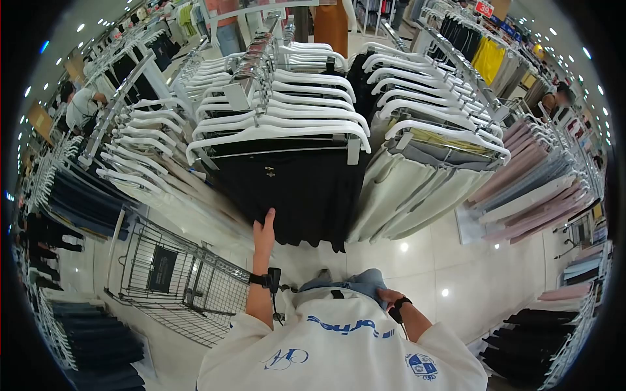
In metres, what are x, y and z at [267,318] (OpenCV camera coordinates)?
(-0.111, 0.294, 0.403)

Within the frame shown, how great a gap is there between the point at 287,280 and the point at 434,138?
1.301 m

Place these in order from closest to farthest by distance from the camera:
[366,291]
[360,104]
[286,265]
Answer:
[360,104] → [366,291] → [286,265]

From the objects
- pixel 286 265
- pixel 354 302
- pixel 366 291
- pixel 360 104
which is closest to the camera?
pixel 354 302

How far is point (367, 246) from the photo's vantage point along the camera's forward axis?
54.76 inches

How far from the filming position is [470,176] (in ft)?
1.375

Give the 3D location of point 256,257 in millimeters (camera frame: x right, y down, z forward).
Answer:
(-145, 155, 467)

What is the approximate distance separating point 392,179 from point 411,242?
116.4cm

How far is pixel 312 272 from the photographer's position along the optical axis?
4.573 feet

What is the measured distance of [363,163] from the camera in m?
0.359

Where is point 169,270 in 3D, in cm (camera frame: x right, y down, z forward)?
(-78.4, 41.4, 82.2)

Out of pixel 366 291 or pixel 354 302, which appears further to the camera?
pixel 366 291

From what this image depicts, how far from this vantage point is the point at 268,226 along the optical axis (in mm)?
474

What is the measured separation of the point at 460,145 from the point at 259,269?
22.57 inches

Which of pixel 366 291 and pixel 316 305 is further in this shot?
pixel 366 291

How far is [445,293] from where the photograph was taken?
1.206m

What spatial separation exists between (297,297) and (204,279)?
2.387 feet

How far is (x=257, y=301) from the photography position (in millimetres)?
418

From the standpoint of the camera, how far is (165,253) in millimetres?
807

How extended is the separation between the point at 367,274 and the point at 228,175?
2.326ft

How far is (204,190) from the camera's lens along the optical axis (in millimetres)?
511

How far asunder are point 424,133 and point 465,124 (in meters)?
0.102

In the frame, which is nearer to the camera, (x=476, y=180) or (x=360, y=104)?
(x=476, y=180)
